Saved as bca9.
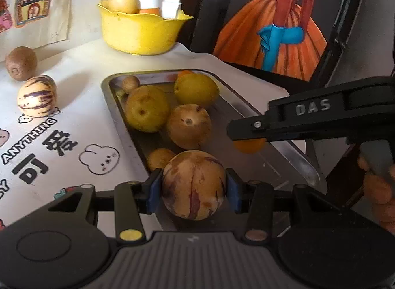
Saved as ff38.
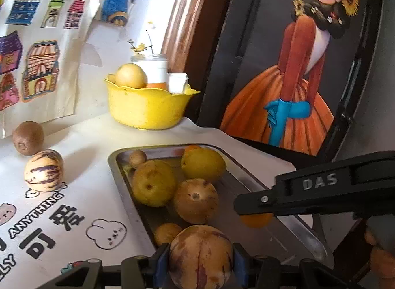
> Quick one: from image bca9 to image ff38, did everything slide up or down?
down
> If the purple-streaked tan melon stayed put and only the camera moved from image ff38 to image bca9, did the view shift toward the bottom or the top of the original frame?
the bottom
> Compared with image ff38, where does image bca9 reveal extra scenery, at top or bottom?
bottom
